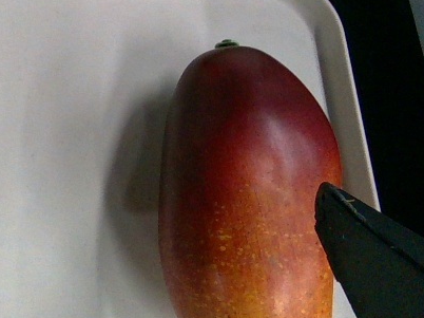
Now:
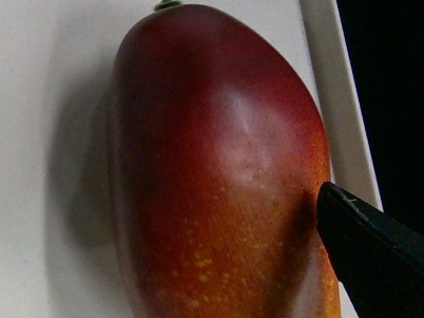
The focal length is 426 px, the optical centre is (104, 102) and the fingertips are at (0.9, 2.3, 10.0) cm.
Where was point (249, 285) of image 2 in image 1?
[257, 260]
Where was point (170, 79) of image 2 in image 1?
[218, 102]
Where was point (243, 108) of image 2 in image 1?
[273, 128]
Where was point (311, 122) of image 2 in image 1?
[329, 145]
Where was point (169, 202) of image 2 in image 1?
[204, 189]
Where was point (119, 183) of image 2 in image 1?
[169, 173]
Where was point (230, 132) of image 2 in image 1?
[259, 145]
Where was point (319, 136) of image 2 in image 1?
[333, 157]
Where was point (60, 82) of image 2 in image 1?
[121, 97]
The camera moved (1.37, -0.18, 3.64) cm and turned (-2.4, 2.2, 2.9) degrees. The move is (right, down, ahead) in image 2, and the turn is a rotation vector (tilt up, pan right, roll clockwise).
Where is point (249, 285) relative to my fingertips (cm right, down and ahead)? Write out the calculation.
In image 1: (257, 260)
Lens distortion: small
Corrected for the turn = (257, 260) rotated by (2.4, -2.2, -2.9) degrees = (244, 231)
Shift in y = 231 - 285 = -54 px
Pixels from centre = 231 - 102 = 129 px
Depth = (focal length · move down - pixels from centre · move ahead) / shift = (426 · (-0.18) - 129 · 3.64) / (-54) = (-76.68 - 469.56) / (-54) = -546.24 / (-54) = 10.1 cm
Right of the camera = (x - centre x) · depth / focal length = (249 - 104) · 10.1 / 426 = 3.4 cm
Down from the camera = (y - centre y) · depth / focal length = (285 - 102) · 10.1 / 426 = 4.3 cm
From the fingertips = (right, down, depth) - fingertips = (3.4, 4.3, 10.1) - (0.9, 2.3, 10.0) = (2.5, 2.0, 0.1) cm
Between the fingers? no
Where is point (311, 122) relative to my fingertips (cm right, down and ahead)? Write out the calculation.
In image 1: (329, 145)
Lens distortion: small
Corrected for the turn = (329, 145) rotated by (2.4, -2.2, -2.9) degrees = (309, 116)
Shift in y = 116 - 122 = -6 px, too small to triangulate
Depth by eye ≈ 10.7 cm
Right of the camera = (x - centre x) · depth / focal length = (311 - 104) · 10.7 / 426 = 5.2 cm
Down from the camera = (y - centre y) · depth / focal length = (122 - 102) · 10.7 / 426 = 0.5 cm
From the fingertips = (right, down, depth) - fingertips = (5.2, 0.5, 10.7) - (0.9, 2.3, 10.0) = (4.3, -1.8, 0.7) cm
Between the fingers? maybe
